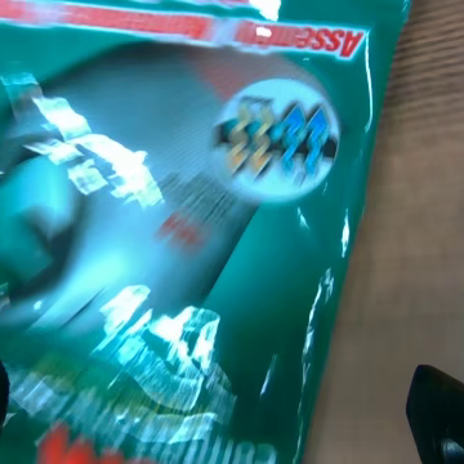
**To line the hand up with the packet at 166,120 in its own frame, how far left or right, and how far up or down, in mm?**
12 mm left, 49 mm up

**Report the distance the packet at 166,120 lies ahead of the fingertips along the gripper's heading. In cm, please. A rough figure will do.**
6 cm

